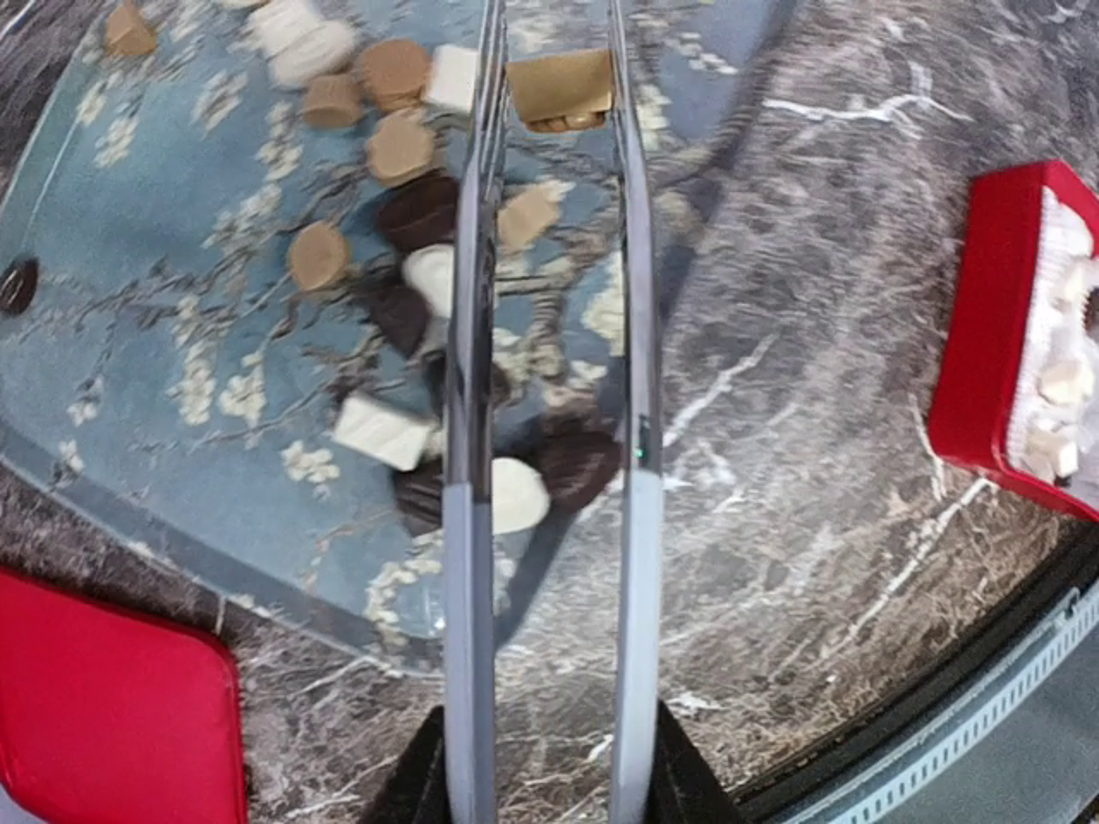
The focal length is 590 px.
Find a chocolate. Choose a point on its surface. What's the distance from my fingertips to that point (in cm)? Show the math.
Where the fingertips would meet: at (548, 726), depth: about 9.2 cm
Chocolate: at (577, 464), depth: about 22.3 cm
Ahead = object depth - fingertip depth = 22.3 - 9.2 = 13.1 cm
Right of the fingertips: about 1.4 cm
Down from the fingertips: about -3.5 cm
Distance = sqrt(ahead^2 + right^2 + down^2) = sqrt(13.1^2 + 1.4^2 + (-3.5)^2) = 13.6 cm
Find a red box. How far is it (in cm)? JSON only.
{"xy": [974, 393], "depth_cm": 24.7}
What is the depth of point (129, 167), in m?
0.206
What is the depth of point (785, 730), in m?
0.288
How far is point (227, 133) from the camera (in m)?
0.210
